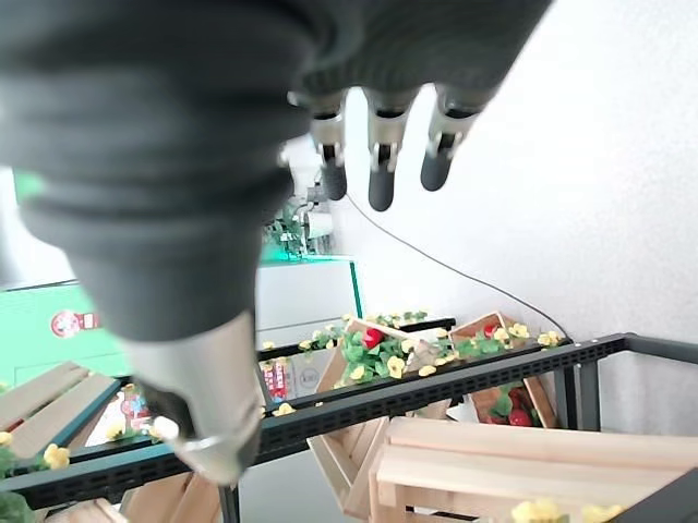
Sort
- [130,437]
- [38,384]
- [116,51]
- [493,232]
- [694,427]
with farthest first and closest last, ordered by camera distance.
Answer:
[493,232], [38,384], [694,427], [130,437], [116,51]

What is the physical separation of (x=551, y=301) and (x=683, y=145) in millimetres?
459

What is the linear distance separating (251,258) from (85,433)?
0.91 metres

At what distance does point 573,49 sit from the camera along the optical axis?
0.86 metres

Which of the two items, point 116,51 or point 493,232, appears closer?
point 116,51

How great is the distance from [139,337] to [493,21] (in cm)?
9.9

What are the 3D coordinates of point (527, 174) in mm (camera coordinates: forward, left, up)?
(1021, -572, 304)

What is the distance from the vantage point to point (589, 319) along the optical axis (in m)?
0.89

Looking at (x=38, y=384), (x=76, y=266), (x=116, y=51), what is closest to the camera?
(x=116, y=51)

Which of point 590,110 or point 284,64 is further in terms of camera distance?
point 590,110

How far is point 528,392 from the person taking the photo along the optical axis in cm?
103.6

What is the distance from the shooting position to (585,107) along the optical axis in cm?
84.7

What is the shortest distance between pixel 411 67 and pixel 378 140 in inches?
2.76

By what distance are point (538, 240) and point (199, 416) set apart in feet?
3.68

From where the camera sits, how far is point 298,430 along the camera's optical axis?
527mm

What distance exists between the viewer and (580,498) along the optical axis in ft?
1.18

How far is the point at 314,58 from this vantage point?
64 mm

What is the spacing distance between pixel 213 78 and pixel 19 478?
0.60m

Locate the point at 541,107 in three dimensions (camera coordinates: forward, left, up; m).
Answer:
(0.959, -0.577, 0.474)

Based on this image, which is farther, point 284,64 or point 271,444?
point 271,444

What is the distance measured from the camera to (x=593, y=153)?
839 mm

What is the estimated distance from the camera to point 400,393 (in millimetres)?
592

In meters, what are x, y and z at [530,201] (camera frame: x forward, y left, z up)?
(1.019, -0.581, 0.226)
